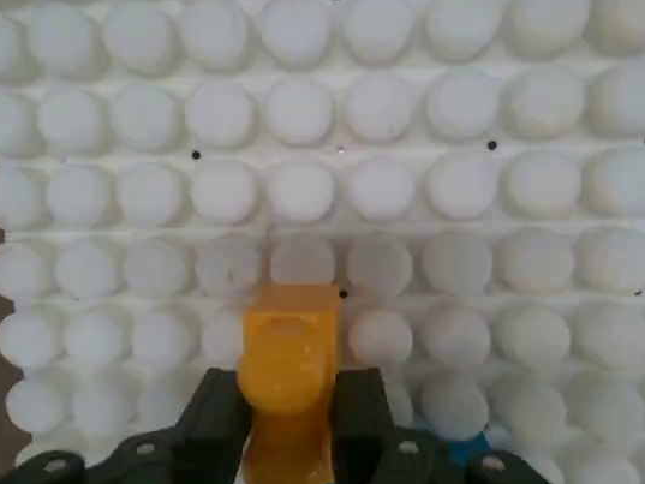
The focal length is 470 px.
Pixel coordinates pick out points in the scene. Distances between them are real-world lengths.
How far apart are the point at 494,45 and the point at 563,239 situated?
81 mm

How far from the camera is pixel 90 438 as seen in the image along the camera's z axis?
0.22 metres

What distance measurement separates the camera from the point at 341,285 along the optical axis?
0.20 m

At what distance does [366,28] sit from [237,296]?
0.387 ft

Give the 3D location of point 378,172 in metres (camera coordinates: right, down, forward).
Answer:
(0.022, -0.027, 0.183)

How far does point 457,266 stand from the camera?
0.19 m

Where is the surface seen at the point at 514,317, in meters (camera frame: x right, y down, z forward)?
(0.078, 0.031, 0.188)

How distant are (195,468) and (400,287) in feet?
0.36

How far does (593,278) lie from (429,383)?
0.259ft

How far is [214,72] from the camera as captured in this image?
0.19 meters

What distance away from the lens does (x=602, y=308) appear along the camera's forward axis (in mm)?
187

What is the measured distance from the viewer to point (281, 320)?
134mm

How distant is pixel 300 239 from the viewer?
0.625 feet

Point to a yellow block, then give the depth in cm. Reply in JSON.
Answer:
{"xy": [286, 401], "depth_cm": 12.0}

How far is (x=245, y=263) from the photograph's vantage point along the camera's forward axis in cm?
19.0

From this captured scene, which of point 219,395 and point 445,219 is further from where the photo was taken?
point 445,219

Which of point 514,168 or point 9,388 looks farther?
point 9,388

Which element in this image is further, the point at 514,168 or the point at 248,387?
the point at 514,168
